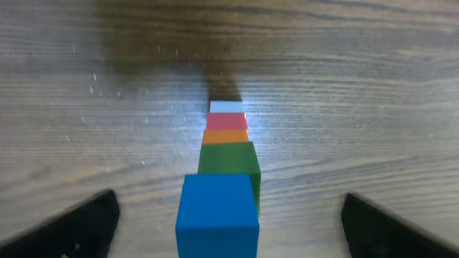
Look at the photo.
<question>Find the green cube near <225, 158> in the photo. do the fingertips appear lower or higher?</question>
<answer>lower</answer>
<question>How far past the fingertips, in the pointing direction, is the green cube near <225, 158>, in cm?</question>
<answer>1.6 centimeters</answer>
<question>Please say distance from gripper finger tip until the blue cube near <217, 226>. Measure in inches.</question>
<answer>1.1 inches</answer>
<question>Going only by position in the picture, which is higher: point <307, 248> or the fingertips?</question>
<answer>the fingertips</answer>
